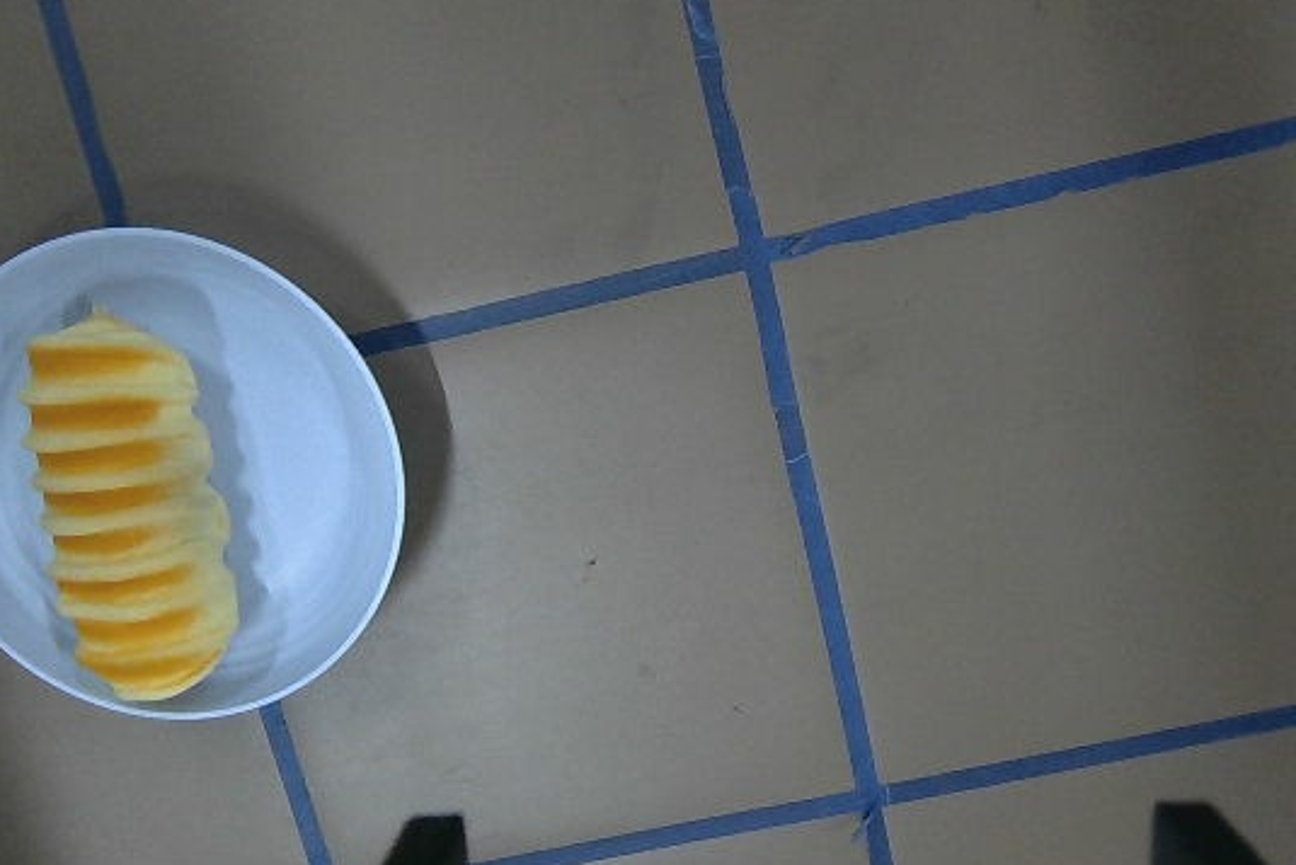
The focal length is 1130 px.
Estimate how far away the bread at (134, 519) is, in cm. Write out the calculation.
Physical span ≈ 15.3 cm
Edges: (94, 314), (170, 696)
Span in the image = sqrt((170 - 94)^2 + (696 - 314)^2) = 389 px
Depth = focal length * physical span / span in the image = 1130 * 15.3 / 389 = 44.4 cm
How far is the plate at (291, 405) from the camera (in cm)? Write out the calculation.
Physical span ≈ 20.0 cm
Edges: (171, 233), (171, 718)
Span in the image = 718 - 233 = 485 px
Depth = focal length * physical span / span in the image = 1130 * 20.0 / 485 = 46.6 cm
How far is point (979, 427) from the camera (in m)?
0.455
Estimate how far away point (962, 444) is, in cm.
45.7
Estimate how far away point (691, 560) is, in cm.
47.0
